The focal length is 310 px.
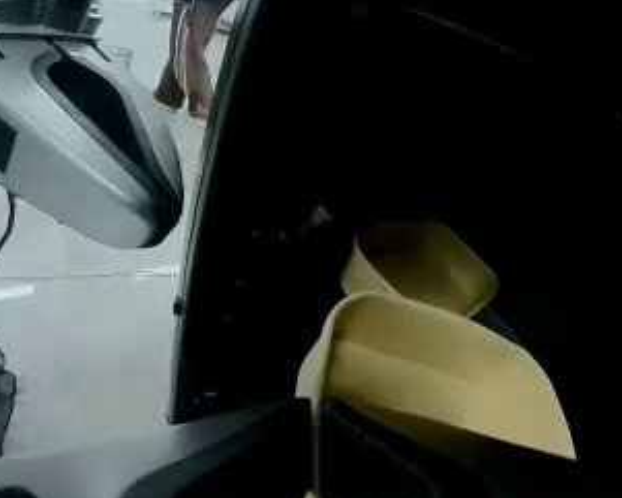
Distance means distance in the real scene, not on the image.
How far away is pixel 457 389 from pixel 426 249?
0.591ft

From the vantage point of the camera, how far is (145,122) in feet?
0.41

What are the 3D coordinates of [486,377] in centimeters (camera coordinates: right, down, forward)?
(10.2, 7.4, 15.9)

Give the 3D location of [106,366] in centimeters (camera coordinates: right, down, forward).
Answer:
(-51.5, 29.2, 67.8)

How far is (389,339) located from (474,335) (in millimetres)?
47

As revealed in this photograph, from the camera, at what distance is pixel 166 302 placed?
0.88 m

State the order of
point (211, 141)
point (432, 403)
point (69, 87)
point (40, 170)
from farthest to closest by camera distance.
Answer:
point (211, 141) → point (432, 403) → point (69, 87) → point (40, 170)

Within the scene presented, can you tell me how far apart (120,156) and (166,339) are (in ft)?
2.69

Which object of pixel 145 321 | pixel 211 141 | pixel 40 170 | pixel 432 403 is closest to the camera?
pixel 40 170

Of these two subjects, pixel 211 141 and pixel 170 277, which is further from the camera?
pixel 170 277

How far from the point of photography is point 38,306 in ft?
2.28

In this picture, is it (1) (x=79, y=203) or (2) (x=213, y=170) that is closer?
(1) (x=79, y=203)

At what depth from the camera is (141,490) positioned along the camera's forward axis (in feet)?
0.17

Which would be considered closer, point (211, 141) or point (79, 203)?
point (79, 203)

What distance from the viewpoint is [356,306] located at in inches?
5.67

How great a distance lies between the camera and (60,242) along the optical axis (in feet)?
2.84

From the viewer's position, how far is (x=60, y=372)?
2.013 feet

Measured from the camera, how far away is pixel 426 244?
12.45 inches

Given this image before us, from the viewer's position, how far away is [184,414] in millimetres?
552

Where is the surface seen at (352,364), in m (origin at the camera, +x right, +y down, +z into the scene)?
(0.020, 0.058, 0.149)

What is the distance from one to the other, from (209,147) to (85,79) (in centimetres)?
9.8

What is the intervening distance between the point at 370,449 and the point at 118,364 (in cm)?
83.3

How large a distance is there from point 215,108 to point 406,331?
184mm
